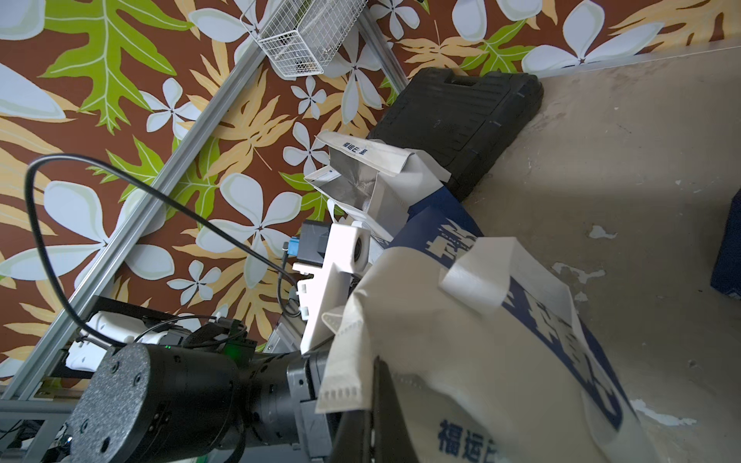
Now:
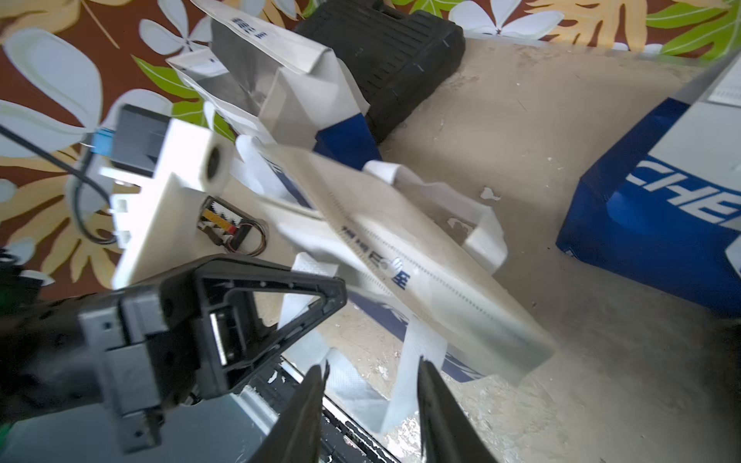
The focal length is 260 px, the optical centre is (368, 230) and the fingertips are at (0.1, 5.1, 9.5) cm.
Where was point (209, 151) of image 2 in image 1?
[355, 241]
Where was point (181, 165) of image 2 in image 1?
[338, 256]
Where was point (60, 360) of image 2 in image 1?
[272, 405]
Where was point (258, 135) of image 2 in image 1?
[366, 221]
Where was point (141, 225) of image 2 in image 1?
[316, 302]
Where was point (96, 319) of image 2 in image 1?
[295, 376]
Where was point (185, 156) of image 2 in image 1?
[340, 249]
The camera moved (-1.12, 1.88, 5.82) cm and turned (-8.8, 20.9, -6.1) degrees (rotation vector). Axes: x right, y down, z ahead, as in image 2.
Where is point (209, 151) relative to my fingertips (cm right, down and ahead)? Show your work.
Same point in image 1: (355, 241)
Lens distortion: small, but non-square pixels can throw off triangulation
Depth by eye: about 14.1 cm
Right of the camera: about -8.6 cm
Down from the camera: about -4.0 cm
From the fingertips = (right, down, depth) - fingertips = (-8.6, -4.0, 14.1) - (0.1, 5.1, 9.5) = (-8.7, -9.1, 4.6) cm
Is that point where the fingertips would close? no
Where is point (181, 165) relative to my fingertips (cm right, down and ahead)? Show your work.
Same point in image 1: (338, 256)
Lens distortion: small, but non-square pixels can throw off triangulation
Depth by eye: about 13.4 cm
Right of the camera: about -9.6 cm
Down from the camera: about -3.1 cm
From the fingertips = (right, down, depth) - fingertips = (-9.6, -3.1, 13.4) - (0.1, 5.1, 9.5) = (-9.7, -8.2, 3.9) cm
Is that point where the fingertips would close? no
